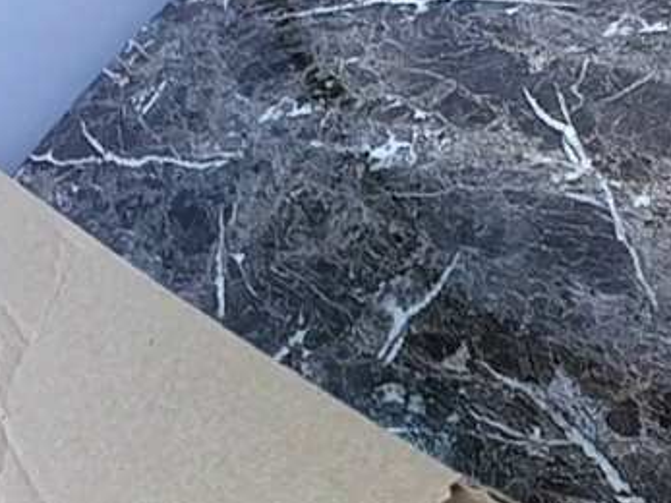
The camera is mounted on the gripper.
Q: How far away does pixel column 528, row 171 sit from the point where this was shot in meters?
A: 0.354m
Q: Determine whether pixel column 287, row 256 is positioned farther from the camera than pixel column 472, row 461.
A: yes
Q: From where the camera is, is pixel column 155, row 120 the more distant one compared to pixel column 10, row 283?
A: yes
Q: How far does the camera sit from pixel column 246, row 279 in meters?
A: 0.396m
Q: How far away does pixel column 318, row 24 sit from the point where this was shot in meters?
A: 0.527m
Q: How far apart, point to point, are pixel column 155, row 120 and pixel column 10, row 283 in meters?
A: 0.403m
